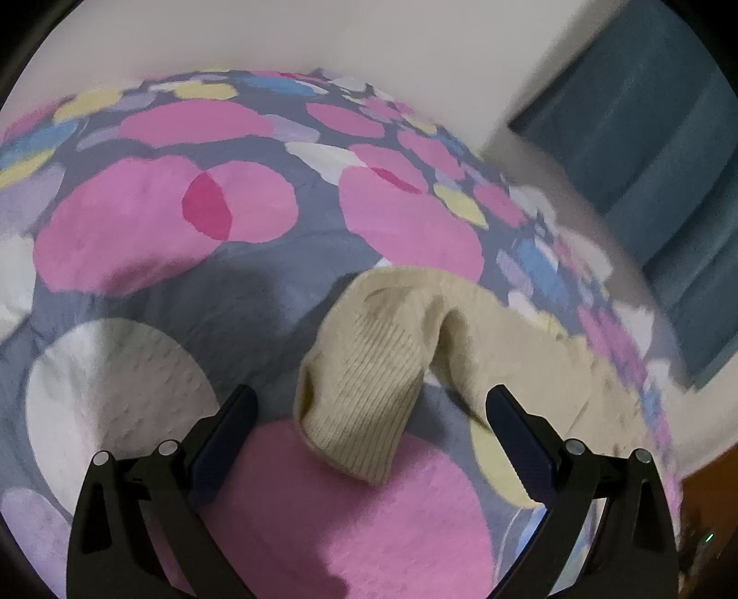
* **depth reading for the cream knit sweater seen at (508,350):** 0.20 m.
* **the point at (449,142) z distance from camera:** 0.58 m.
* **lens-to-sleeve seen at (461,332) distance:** 0.14 m.
